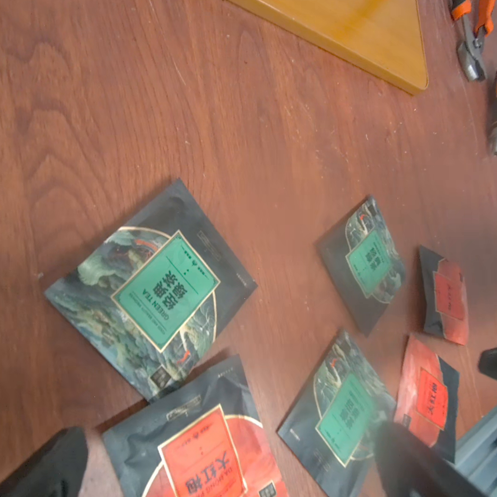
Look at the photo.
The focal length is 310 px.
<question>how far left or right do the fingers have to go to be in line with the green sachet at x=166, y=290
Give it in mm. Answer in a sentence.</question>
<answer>The lateral offset of the green sachet at x=166, y=290 from the gripper fingertips is 37mm left.</answer>
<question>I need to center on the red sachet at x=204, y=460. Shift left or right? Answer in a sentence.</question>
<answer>Compared with the jaws, the red sachet at x=204, y=460 is off to the left.</answer>
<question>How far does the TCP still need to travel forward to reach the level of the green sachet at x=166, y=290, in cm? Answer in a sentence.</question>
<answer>To be level with the green sachet at x=166, y=290, the gripper must still advance 8.4cm.</answer>
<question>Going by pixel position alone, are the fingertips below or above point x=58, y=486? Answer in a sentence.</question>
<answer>The fingertips appear above point x=58, y=486 in the picture.</answer>
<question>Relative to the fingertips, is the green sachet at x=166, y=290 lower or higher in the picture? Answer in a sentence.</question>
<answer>In the picture, the green sachet at x=166, y=290 appears higher than the fingertips.</answer>
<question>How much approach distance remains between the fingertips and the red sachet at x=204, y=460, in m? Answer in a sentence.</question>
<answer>Ignoring sideways offset, the red sachet at x=204, y=460 is ahead of the fingertips along the gripper's pointing direction by 0.046m.</answer>
